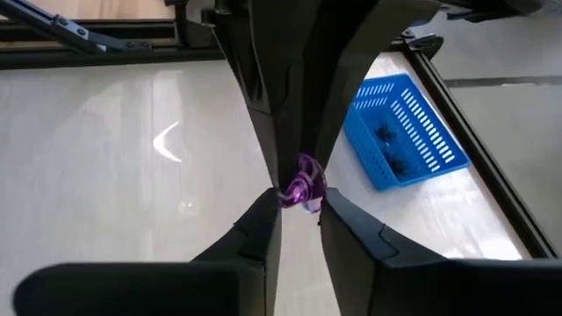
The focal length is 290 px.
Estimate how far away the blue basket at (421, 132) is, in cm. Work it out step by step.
True span ≈ 12.1 cm
Opposite edges: (358, 160), (434, 110)
Apparent span = √((434 − 358)² + (160 − 110)²) = 91 px
Depth = focal length × true span ÷ apparent span = 290 × 12.1 ÷ 91 = 38.6 cm
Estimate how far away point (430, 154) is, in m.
0.39
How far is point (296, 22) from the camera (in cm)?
8.1
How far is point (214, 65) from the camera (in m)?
0.42
